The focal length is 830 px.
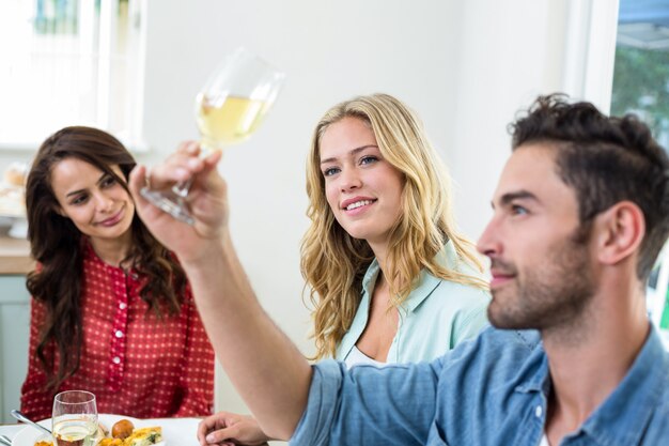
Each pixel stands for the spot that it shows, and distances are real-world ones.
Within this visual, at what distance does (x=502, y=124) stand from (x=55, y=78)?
5.99 feet

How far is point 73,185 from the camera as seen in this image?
231 centimetres

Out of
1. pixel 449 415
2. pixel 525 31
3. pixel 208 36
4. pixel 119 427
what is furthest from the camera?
pixel 208 36

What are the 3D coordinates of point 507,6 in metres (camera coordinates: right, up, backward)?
(0.60, 0.75, -2.90)

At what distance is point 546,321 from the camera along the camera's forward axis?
1100 mm

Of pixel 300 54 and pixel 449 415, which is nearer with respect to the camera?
pixel 449 415

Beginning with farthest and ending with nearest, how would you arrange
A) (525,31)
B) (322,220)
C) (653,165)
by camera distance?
(525,31) > (322,220) > (653,165)

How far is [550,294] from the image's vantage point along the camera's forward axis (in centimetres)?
108

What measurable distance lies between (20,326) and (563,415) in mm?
2099

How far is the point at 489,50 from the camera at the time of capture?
3.08 m

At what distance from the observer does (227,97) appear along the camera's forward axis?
1.03m

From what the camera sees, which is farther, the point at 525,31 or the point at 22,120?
the point at 22,120

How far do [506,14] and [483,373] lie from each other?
193 centimetres

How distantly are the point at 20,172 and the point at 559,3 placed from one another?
2.00m

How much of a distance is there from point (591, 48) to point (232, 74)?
1.77 metres

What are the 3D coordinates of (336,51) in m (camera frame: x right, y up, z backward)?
(0.01, 0.70, -3.38)

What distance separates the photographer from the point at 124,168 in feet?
7.86

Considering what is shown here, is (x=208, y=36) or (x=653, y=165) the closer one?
(x=653, y=165)

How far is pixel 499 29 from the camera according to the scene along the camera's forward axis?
2977mm

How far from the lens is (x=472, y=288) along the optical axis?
69.1 inches

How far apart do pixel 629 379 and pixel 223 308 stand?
54 cm

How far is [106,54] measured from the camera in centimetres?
346

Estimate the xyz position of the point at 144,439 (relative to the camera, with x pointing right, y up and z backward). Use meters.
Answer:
(-0.37, -0.43, -1.64)
